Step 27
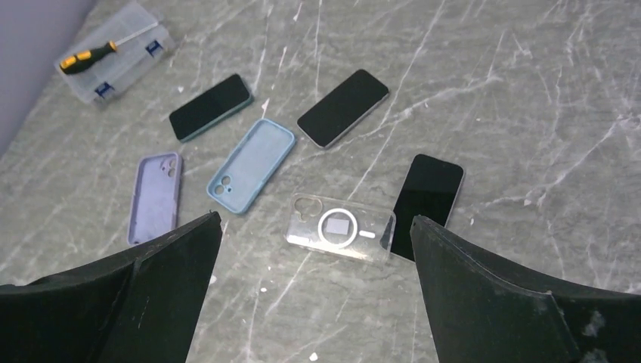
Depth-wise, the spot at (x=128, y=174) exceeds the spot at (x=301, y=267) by 11.0 centimeters.
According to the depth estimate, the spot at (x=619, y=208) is 40.1 centimeters from the camera.
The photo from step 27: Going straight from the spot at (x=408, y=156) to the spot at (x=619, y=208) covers 26.4 centimeters.
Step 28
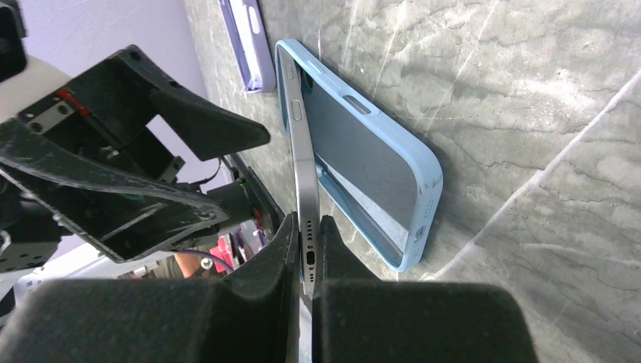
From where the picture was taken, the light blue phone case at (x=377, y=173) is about 15.5 centimeters away.
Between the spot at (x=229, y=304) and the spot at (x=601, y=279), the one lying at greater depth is the spot at (x=601, y=279).
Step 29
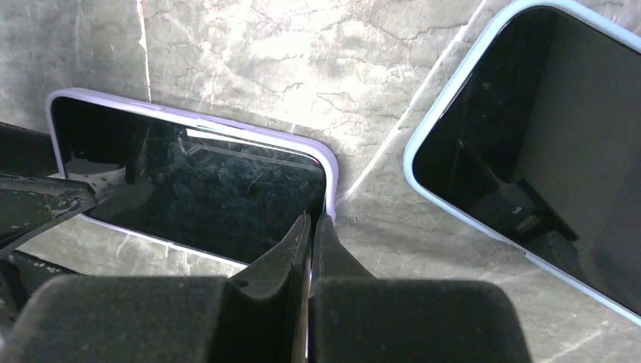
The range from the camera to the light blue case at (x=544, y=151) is 11.1 centimeters.
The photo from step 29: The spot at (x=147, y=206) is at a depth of 17.7 centimeters.
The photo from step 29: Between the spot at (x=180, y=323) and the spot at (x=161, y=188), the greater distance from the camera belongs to the spot at (x=161, y=188).
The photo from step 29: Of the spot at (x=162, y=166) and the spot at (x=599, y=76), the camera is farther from the spot at (x=162, y=166).
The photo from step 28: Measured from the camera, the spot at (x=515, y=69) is 9.2 centimeters away.
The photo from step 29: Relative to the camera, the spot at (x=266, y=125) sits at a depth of 15.0 centimeters.
